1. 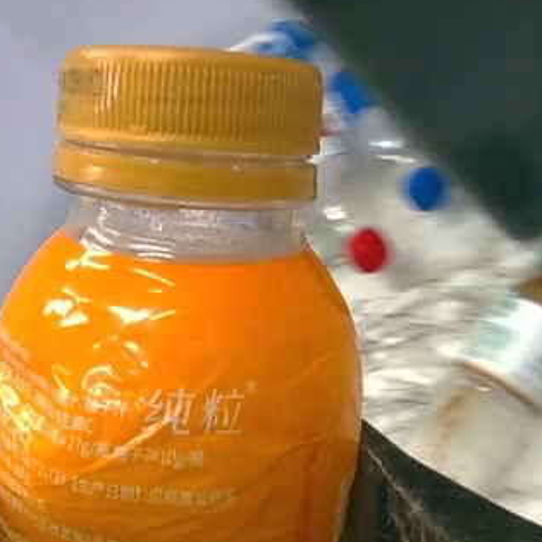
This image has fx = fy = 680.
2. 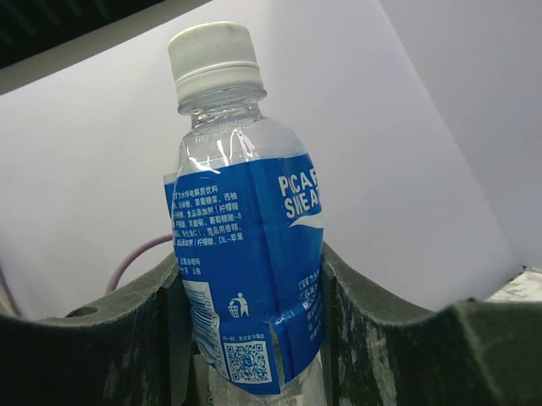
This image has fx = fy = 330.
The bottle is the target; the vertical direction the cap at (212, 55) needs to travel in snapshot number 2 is down.
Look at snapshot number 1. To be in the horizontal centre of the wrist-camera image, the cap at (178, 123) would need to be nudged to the right.
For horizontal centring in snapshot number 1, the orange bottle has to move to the right.
